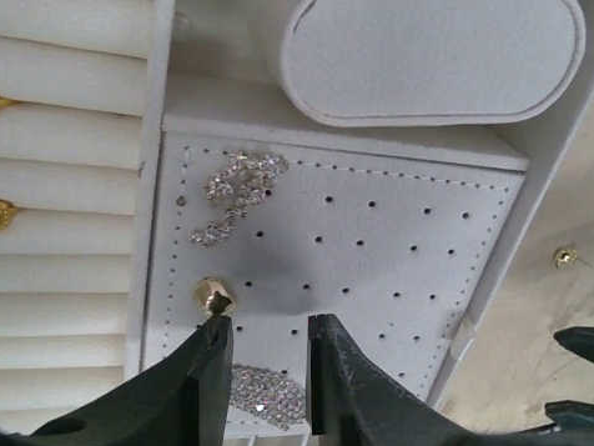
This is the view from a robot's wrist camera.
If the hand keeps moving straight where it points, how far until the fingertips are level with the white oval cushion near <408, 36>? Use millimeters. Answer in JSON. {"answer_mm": 23}
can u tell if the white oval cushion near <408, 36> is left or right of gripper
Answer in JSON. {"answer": "right"}
